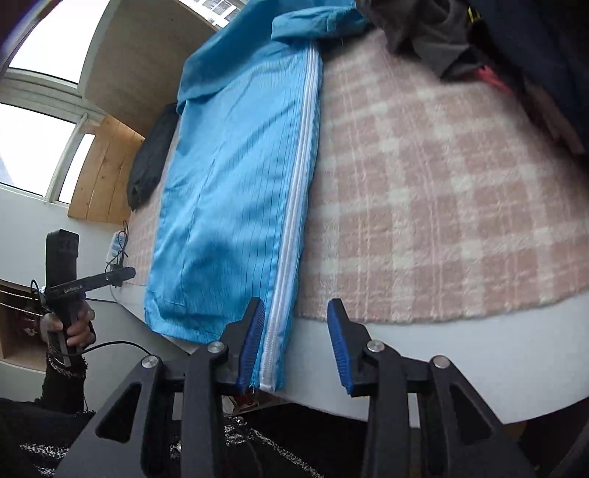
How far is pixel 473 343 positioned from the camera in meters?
0.087

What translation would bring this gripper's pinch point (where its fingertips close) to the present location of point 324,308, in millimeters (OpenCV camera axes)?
(19, 6, 16)

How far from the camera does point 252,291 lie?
163mm

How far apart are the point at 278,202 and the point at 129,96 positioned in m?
0.781

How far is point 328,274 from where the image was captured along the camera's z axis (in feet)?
0.489

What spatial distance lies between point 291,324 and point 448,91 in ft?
0.697

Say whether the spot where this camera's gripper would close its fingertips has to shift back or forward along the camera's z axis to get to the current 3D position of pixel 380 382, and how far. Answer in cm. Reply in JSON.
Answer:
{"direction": "back", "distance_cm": 7.2}

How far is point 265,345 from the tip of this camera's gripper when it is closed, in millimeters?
42

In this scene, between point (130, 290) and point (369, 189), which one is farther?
point (130, 290)

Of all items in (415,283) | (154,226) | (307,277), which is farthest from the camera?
(154,226)

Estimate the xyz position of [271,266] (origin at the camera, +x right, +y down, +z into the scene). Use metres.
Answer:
(-0.016, 0.016, 0.159)

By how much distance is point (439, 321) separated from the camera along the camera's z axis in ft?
0.335

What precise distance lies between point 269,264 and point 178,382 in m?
0.106

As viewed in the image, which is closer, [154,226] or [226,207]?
[226,207]

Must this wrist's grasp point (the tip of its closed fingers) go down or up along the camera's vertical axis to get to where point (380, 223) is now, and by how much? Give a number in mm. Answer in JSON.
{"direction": "up", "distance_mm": 49}

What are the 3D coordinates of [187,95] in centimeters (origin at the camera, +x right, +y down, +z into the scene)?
(-20.1, -27.9, 32.5)

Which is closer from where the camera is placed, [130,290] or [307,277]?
[307,277]

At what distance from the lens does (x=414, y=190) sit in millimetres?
125

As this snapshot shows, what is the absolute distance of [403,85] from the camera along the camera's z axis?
0.448 feet

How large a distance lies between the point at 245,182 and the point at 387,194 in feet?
0.374

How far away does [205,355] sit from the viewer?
70 mm

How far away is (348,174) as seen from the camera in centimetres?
15.4

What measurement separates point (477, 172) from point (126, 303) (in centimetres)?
77.7

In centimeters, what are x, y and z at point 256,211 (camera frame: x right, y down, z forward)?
(-2.9, -2.5, 17.2)

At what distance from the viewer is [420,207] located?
0.120 m

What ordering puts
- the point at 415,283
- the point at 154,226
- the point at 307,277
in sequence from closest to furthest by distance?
the point at 415,283, the point at 307,277, the point at 154,226

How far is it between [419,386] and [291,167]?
0.532 feet
